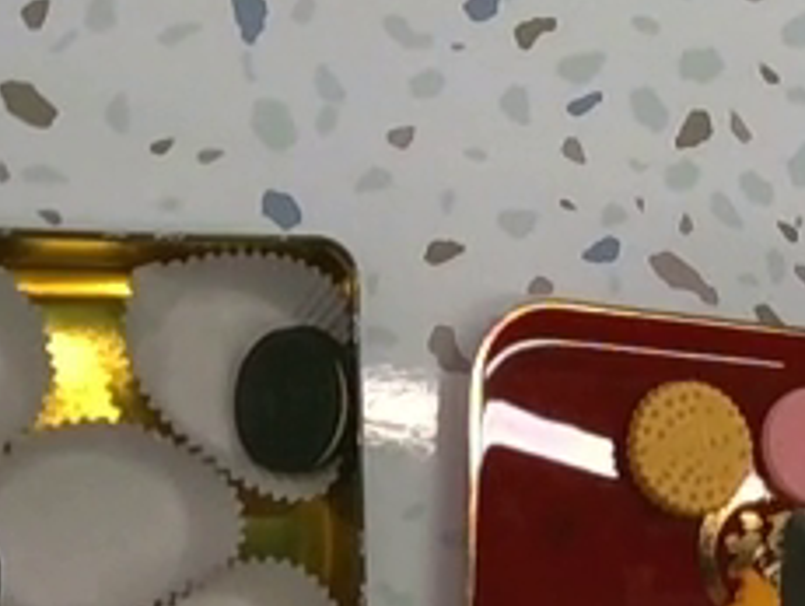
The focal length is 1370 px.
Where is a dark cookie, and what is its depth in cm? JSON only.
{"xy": [288, 394], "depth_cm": 43.1}
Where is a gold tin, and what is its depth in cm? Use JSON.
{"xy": [68, 376], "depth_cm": 42.0}
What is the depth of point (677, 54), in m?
0.54
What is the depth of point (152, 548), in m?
0.41
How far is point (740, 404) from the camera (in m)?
0.50
